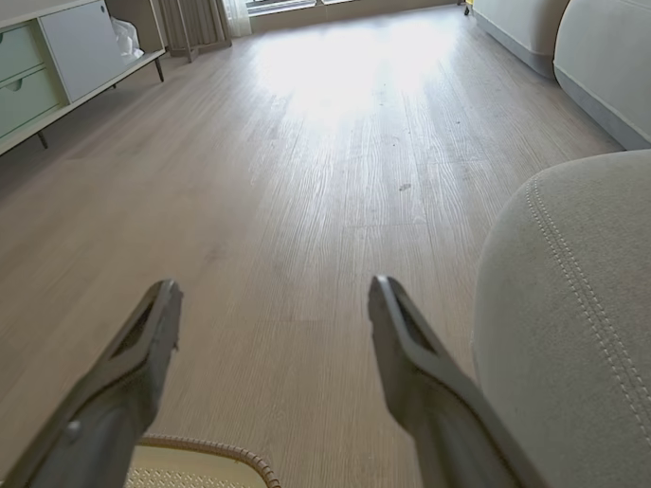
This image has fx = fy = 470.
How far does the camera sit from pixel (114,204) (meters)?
1.226
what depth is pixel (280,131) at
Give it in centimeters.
151.2
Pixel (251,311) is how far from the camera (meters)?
0.822
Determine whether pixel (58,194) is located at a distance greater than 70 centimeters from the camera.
Yep.
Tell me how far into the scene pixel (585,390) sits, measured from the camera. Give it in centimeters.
30.9
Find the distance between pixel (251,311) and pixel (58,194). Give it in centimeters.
88.5
